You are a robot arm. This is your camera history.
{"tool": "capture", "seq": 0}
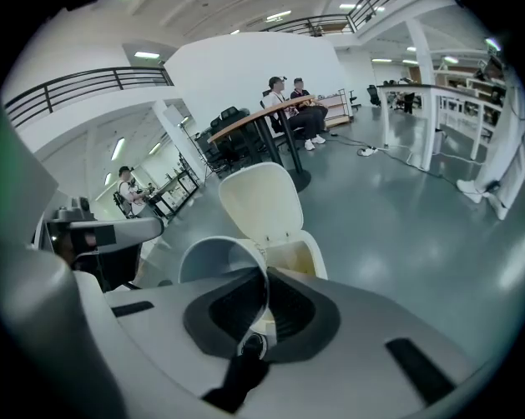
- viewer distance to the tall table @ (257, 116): 0.59 meters
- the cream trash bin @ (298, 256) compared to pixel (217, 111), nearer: The cream trash bin @ (298, 256)
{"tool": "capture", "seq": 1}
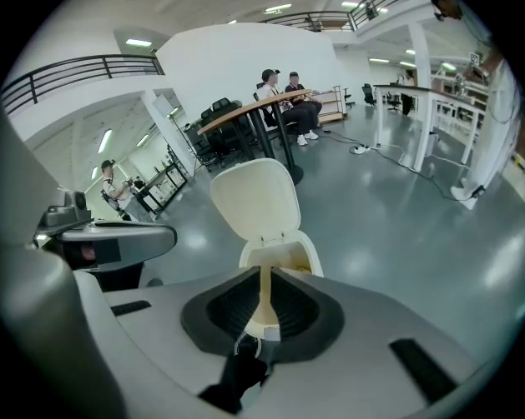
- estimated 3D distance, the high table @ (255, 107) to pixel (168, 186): 3.01 meters
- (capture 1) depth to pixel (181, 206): 1.85 meters
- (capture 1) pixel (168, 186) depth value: 2.59 meters
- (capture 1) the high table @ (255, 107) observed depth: 0.54 meters
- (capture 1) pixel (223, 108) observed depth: 1.90 meters
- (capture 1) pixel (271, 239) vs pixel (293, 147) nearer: Pixel (271, 239)
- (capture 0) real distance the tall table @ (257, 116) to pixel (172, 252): 1.70 meters
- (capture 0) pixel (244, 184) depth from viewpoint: 0.29 meters
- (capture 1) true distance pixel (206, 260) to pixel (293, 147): 1.90 meters
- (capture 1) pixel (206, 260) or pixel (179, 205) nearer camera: Pixel (206, 260)
